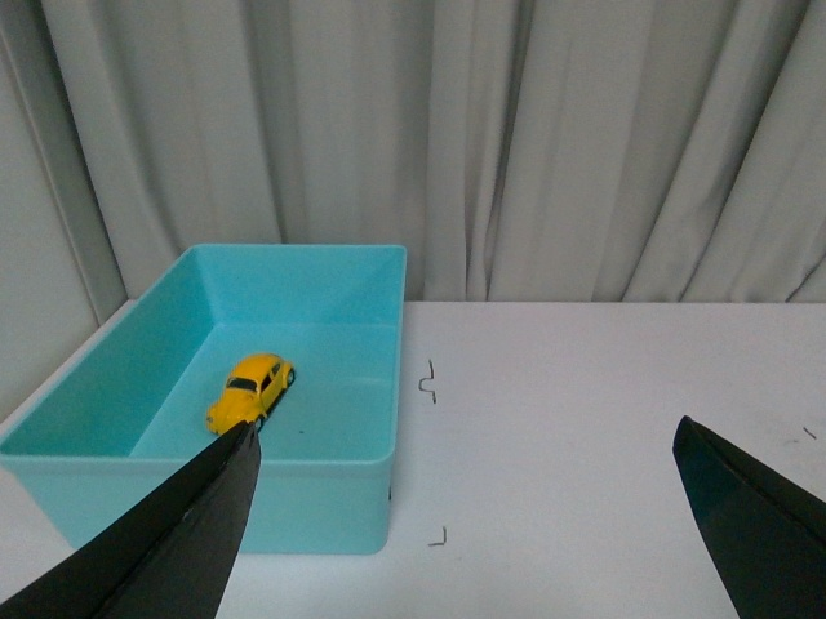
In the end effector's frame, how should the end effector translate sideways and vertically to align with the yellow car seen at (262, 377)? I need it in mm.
Left: 139 mm / down: 200 mm.
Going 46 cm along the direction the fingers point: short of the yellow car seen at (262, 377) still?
Nope.
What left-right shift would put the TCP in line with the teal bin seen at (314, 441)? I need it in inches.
Left: 3.7 in.
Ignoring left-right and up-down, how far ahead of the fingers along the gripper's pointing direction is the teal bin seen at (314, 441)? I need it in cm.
25.7 cm.
